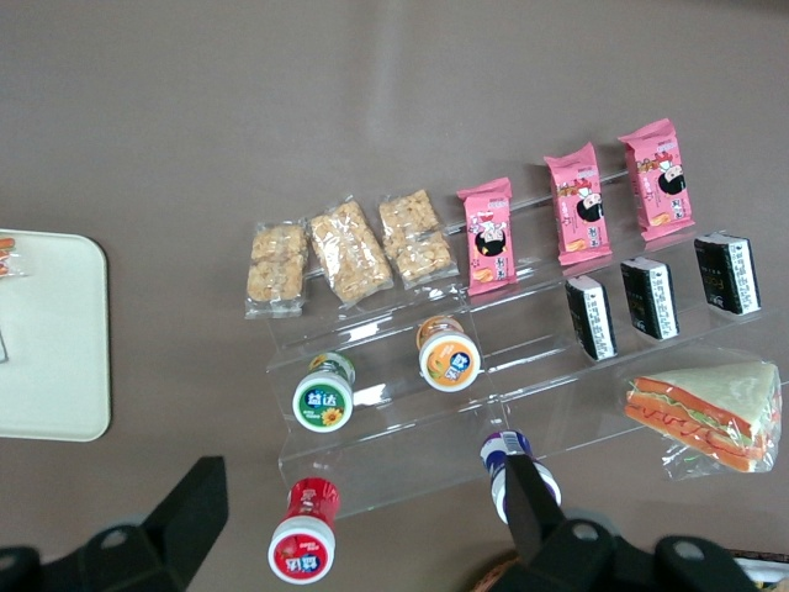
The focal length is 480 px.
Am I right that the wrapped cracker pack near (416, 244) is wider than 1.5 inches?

yes

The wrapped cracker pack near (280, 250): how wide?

Somewhere near 2.5 inches.

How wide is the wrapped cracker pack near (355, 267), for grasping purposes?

2.8 inches

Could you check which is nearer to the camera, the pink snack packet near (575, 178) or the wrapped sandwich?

The wrapped sandwich is closest.

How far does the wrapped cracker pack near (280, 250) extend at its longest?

It's about 4.3 inches long.

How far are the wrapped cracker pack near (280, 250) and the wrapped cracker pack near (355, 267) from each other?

3.5 inches or so.

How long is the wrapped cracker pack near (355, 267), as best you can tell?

About 4.3 inches, I think.

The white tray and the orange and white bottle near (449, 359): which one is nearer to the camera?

The orange and white bottle, by the look of it.

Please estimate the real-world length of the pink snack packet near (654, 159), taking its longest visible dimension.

Roughly 4.9 inches.

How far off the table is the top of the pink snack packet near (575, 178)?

Its top is 2.8 inches up.

